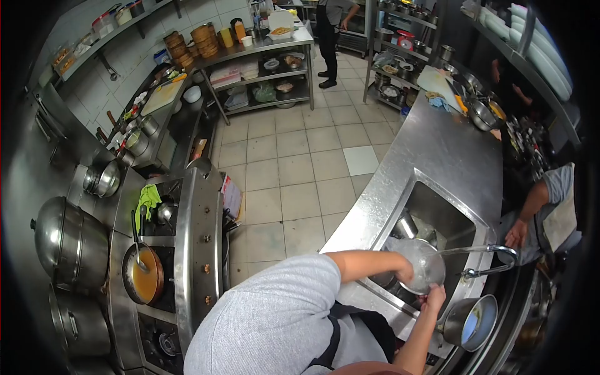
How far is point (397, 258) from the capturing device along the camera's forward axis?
435mm

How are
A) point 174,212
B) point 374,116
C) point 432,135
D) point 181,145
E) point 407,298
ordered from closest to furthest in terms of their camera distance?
1. point 407,298
2. point 432,135
3. point 174,212
4. point 181,145
5. point 374,116

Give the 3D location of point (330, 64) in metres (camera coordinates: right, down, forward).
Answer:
(0.422, -1.519, 2.013)

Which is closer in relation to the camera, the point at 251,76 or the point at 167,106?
the point at 167,106

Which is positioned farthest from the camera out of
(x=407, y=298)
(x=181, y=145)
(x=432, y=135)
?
(x=181, y=145)

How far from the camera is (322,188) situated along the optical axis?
5.201 feet

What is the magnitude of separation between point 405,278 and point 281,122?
6.002 ft

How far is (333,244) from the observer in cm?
55.4

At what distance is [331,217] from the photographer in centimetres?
145.8

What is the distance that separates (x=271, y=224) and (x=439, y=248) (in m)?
1.168

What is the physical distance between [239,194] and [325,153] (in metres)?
0.845

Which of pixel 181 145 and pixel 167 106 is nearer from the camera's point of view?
pixel 167 106

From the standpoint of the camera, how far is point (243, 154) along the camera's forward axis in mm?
1844

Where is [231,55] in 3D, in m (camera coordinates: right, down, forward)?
(-0.618, -1.256, 1.453)

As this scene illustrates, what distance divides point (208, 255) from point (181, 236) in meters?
0.211

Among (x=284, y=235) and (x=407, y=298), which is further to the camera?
(x=284, y=235)

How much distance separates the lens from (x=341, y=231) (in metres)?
0.572

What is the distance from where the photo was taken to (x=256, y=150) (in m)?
1.847

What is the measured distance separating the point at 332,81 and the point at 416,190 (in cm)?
191.6

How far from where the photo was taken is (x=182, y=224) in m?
0.747

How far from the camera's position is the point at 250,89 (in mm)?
1907

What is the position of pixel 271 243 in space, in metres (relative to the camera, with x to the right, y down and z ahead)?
(-0.193, 0.436, 1.436)

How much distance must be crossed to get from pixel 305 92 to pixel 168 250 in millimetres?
1878
